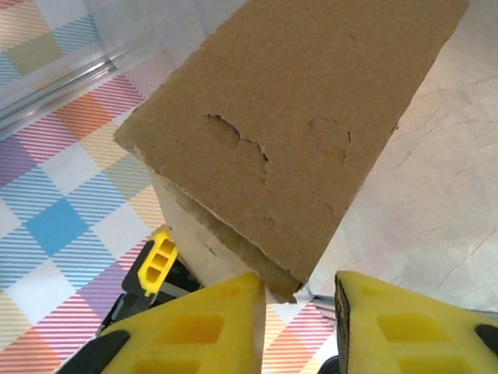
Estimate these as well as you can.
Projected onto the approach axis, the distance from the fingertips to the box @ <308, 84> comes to 26 millimetres.
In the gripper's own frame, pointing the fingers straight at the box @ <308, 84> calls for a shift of 2 millimetres to the right and 46 millimetres up.
